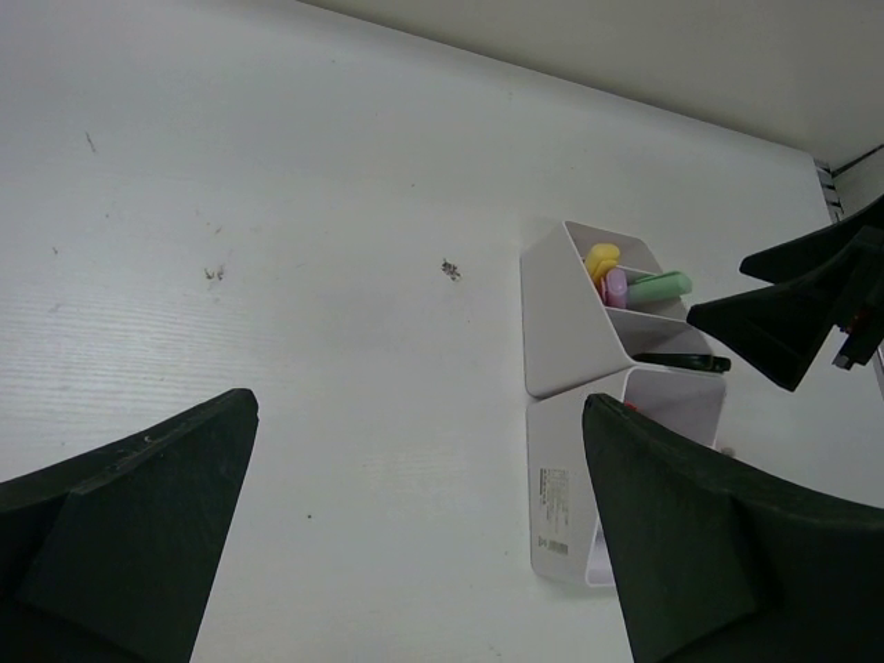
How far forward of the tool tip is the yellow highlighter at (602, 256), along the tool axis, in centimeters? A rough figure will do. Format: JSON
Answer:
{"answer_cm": 23}
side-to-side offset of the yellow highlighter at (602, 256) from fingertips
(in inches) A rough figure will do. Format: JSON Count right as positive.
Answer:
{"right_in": 5}
